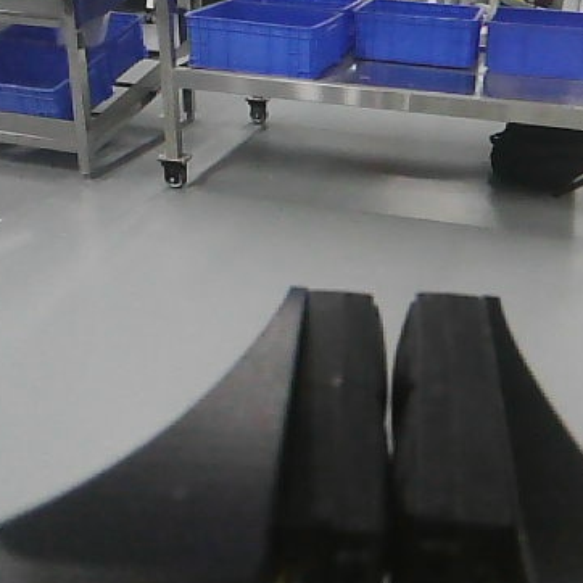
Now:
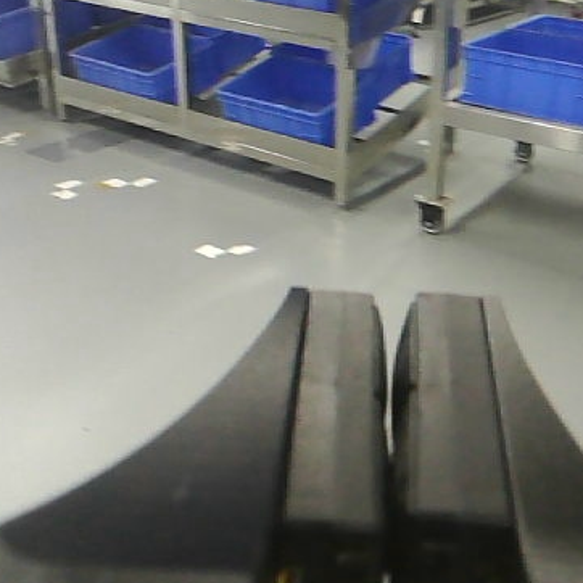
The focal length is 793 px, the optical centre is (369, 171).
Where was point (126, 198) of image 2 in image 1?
out of view
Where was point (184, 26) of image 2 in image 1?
out of view
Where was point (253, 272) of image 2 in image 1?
[2, 241]
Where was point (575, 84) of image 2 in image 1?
[287, 43]
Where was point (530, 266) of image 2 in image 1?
[268, 206]
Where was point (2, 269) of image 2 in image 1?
out of view
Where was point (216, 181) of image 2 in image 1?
out of view
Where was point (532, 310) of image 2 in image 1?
[271, 239]
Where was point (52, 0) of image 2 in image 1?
out of view
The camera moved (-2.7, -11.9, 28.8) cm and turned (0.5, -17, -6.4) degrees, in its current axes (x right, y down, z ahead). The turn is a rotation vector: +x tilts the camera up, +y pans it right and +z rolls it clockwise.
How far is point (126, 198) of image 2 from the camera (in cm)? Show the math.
Same point in image 1: out of view, so can't triangulate
Depth by eye: about 240.0 cm
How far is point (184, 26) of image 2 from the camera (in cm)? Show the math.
Same point in image 1: out of view, so can't triangulate
Depth by eye: about 252.5 cm
